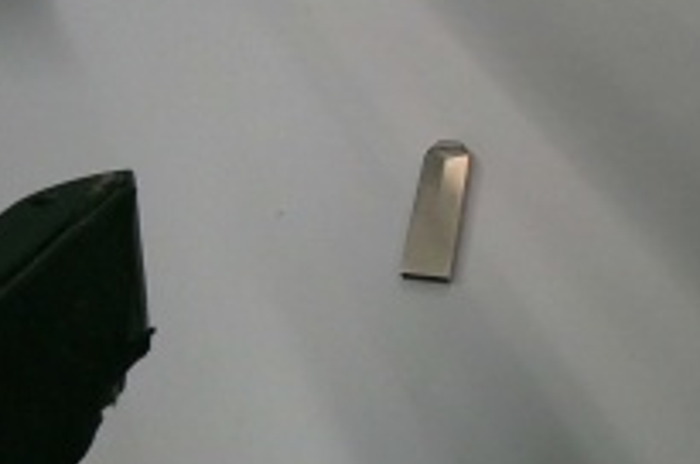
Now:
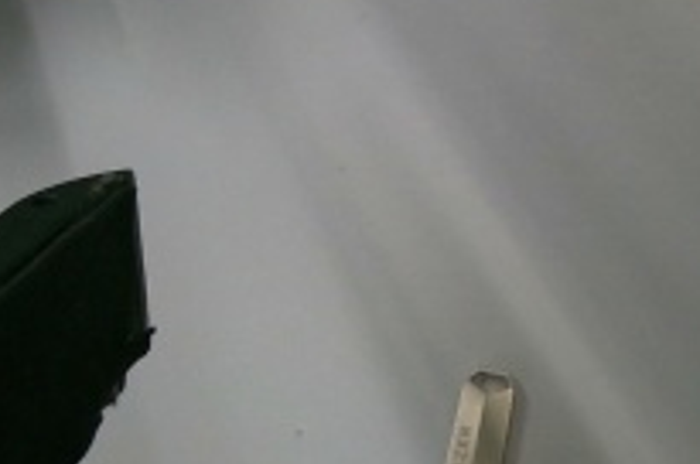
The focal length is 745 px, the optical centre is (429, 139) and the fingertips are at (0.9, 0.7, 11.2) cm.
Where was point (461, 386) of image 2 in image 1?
[422, 158]
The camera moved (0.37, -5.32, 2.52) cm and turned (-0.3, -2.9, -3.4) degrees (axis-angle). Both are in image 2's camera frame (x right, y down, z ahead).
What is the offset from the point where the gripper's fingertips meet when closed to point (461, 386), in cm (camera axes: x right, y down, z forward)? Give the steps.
In image 1: (422, 158)
Lens distortion: small
With the camera's turn undone = (422, 158) rotated by (0.3, 2.9, 3.4) degrees = (459, 155)
Parallax in y = 155 - 386 = -231 px
Pixels from centre = 155 - 139 = 16 px
Depth = (focal length × move down - pixels from centre × move ahead) / parallax = (745 × (-5.32) - 16 × 2.52) / (-231) = (-3963.4 - 40.32) / (-231) = -4003.72 / (-231) = 17.3 cm
Right of the camera = (x - centre x) × depth / focal length = (461 - 429) × 17.3 / 745 = 0.7 cm
Down from the camera = (y - centre y) × depth / focal length = (386 - 139) × 17.3 / 745 = 5.7 cm
Offset = (right, down, depth) - fingertips = (0.7, 5.7, 17.3) - (0.9, 0.7, 11.2) = (-0.2, 5.0, 6.1) cm
Between the fingers? no
